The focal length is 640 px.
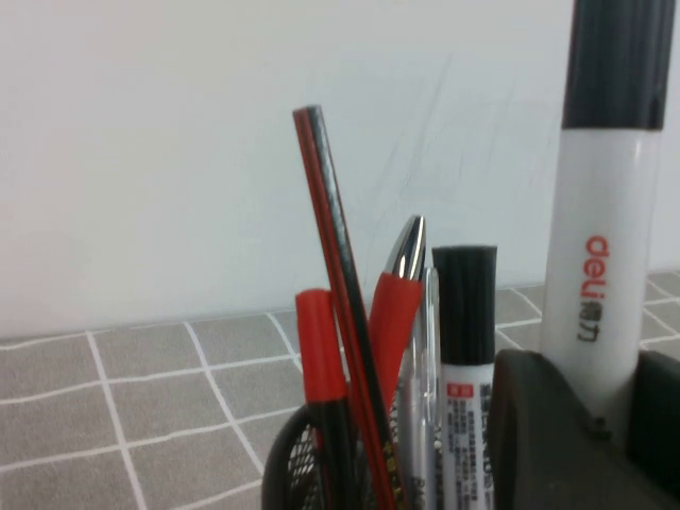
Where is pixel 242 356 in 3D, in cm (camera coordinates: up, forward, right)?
(-5.2, 35.7, -5.0)

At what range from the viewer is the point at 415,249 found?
15.2 centimetres

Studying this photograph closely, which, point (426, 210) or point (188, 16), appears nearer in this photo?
point (188, 16)

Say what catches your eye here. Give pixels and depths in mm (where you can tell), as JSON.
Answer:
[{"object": "pen", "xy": [605, 276], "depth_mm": 101}, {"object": "mesh cup", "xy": [285, 465]}]

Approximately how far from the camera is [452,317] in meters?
0.151

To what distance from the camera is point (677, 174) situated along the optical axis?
1.666ft

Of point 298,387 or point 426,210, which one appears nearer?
point 298,387

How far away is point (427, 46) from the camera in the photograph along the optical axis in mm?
347

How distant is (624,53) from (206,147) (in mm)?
260

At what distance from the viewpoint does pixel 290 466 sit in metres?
0.152

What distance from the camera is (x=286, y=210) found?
1.207 feet

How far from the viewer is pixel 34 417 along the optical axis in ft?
0.952

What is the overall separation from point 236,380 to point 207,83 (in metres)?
0.152

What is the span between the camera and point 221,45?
30.8 centimetres

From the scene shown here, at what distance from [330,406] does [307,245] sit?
10.11 inches

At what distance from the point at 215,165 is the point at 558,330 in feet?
0.843

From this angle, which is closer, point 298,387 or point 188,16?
point 188,16

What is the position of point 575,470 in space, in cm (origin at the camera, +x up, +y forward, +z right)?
(-2.3, 7.3, 2.7)
